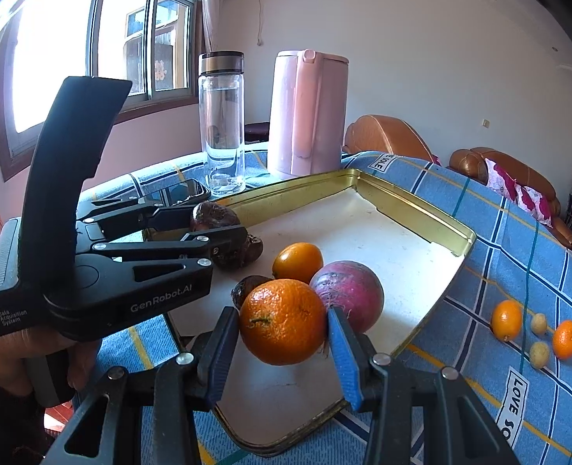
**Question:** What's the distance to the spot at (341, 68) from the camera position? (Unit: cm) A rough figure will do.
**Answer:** The depth is 31 cm.

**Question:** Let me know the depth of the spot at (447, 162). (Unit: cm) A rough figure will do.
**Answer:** Its depth is about 214 cm.

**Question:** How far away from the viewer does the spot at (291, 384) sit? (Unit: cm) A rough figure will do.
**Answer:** Depth: 12 cm.

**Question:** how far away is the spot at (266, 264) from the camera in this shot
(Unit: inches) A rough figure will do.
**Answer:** The spot at (266, 264) sits about 9 in away.

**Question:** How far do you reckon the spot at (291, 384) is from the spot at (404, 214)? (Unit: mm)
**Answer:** roughly 248 mm

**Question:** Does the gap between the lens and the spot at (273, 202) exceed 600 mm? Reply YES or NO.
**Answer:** NO

